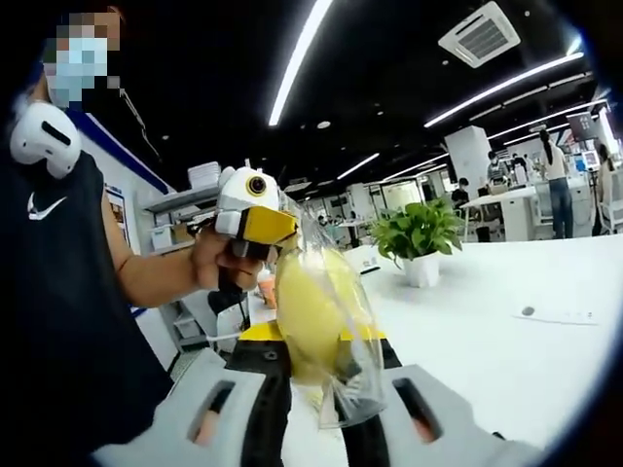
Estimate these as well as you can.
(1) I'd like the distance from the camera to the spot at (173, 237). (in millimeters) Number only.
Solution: 1906
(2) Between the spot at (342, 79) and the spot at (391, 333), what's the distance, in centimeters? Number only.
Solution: 283
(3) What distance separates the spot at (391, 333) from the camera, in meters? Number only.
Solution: 0.48
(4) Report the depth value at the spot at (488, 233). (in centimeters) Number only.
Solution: 272
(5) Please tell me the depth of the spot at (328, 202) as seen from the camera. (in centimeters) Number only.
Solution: 645
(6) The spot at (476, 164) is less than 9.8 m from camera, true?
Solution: Yep
